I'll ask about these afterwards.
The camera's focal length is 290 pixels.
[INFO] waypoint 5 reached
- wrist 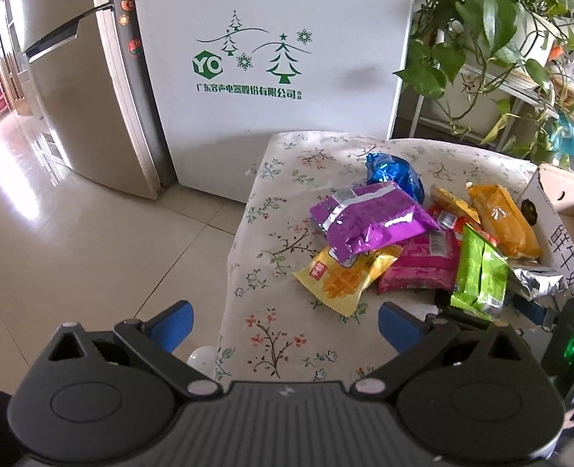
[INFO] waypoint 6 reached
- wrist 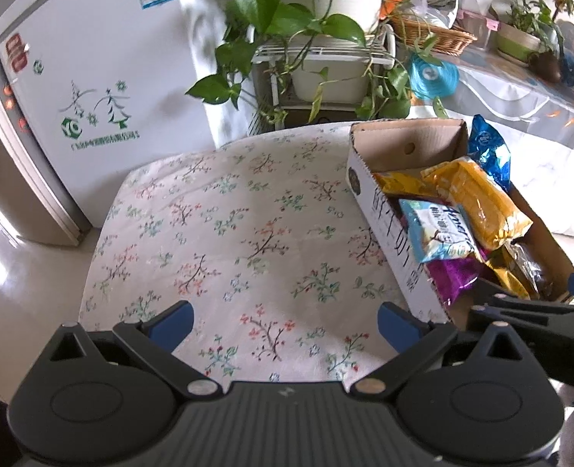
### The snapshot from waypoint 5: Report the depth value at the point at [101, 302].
54.9 centimeters

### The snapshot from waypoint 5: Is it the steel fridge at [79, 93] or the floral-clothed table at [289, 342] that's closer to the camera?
The floral-clothed table

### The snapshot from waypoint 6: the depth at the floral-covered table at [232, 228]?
34.7 centimeters

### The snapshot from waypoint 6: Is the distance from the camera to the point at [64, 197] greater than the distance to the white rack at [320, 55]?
Yep

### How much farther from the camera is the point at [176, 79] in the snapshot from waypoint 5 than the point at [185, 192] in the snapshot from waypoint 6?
8.3 centimeters

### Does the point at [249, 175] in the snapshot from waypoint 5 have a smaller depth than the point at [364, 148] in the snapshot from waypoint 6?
Nope

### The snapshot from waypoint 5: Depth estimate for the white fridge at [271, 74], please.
42.0 centimeters

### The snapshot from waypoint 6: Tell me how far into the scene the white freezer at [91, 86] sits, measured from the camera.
37.3 centimeters

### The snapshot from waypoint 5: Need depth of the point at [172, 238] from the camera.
66.8 centimeters

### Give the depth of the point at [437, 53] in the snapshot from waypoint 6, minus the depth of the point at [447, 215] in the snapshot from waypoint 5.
14.8 centimeters

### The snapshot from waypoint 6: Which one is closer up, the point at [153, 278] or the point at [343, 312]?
The point at [343, 312]

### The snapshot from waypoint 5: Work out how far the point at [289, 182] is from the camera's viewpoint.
35.7 centimeters

